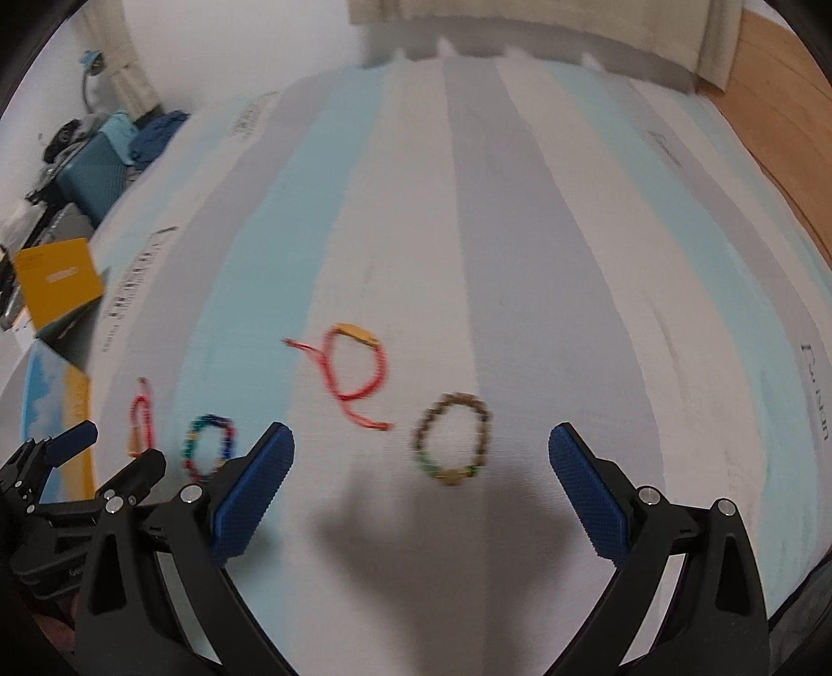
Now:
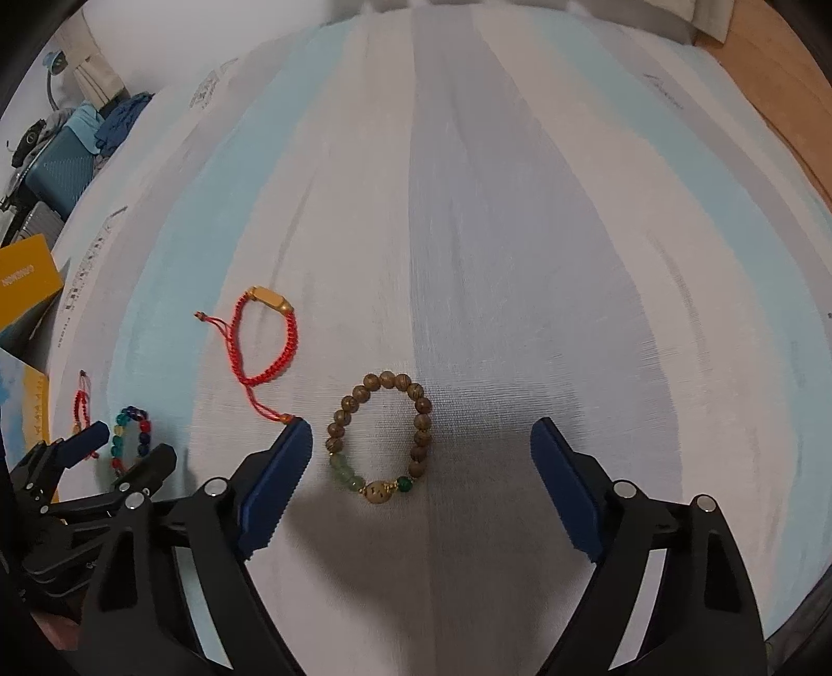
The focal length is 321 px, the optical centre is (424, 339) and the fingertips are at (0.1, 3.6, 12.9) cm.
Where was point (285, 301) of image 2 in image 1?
[372, 337]
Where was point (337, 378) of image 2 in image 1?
[418, 396]
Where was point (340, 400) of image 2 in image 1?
[421, 412]
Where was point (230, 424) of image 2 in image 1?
[327, 431]
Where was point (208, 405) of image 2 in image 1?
[304, 416]
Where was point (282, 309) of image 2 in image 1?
[370, 343]
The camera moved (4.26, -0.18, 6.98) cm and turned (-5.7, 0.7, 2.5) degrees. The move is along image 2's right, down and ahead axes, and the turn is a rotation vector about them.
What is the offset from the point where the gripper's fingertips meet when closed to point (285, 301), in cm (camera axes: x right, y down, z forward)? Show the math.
In image 1: (372, 337)
Lens distortion: too large to triangulate
Depth by eye: about 18.9 cm
Right of the camera: about -8.9 cm
Down from the camera: about -2.4 cm
Offset = (right, down, depth) - fingertips = (-8.9, -2.4, 18.9) - (0.1, 3.6, 12.9) = (-9.0, -6.0, 6.0) cm
Between the fingers? no
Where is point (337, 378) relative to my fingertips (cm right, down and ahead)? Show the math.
In image 1: (418, 396)
Lens distortion: small
Corrected for the turn = (418, 396) rotated by (5.7, -0.7, -2.5) degrees = (416, 364)
Disparity in x = 416 - 337 = 79 px
Pixels from centre = 416 - 424 = -8 px
Depth = (focal length * move right - pixels from centre * move ahead) / disparity = (321 * 4.26 - (-8) * 6.98) / 79 = (1367.46 - (-55.84)) / 79 = 1423.3 / 79 = 18.0 cm
Right of the camera: about -5.1 cm
Down from the camera: about 2.3 cm
Offset = (right, down, depth) - fingertips = (-5.1, 2.3, 18.0) - (0.1, 3.6, 12.9) = (-5.2, -1.3, 5.1) cm
Between the fingers? no
